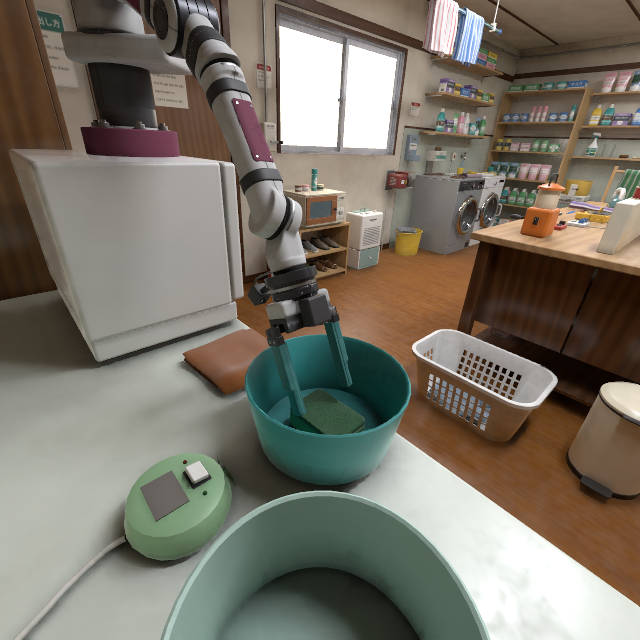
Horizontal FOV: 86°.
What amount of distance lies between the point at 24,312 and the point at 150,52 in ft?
2.070

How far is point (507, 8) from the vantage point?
3335mm

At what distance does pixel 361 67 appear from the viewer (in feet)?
10.098

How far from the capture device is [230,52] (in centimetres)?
41.0

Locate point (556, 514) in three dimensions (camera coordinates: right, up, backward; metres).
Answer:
(0.841, -0.691, -1.209)

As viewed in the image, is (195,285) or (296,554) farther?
(195,285)

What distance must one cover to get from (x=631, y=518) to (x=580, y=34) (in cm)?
525.2

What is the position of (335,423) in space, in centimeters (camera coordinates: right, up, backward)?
(2.1, -14.2, -46.8)

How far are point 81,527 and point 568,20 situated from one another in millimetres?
5453

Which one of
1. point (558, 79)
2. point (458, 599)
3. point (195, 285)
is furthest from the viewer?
point (558, 79)

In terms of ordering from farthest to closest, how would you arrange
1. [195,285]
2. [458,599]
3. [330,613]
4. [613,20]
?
[613,20] > [195,285] > [330,613] > [458,599]

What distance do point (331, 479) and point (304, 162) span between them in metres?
3.022

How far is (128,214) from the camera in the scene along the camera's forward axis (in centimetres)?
55.0

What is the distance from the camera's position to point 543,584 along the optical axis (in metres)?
0.335

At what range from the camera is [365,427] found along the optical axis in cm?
50.7

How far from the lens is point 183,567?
1.102 ft

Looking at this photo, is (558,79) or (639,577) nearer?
(639,577)

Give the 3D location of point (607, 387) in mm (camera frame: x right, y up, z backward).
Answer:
(1073, -252, -1270)

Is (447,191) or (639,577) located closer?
(639,577)

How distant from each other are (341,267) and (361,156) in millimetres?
1142

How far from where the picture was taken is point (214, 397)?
0.558 m

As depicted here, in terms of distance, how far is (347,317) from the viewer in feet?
8.267

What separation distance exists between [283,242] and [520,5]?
451.1 centimetres
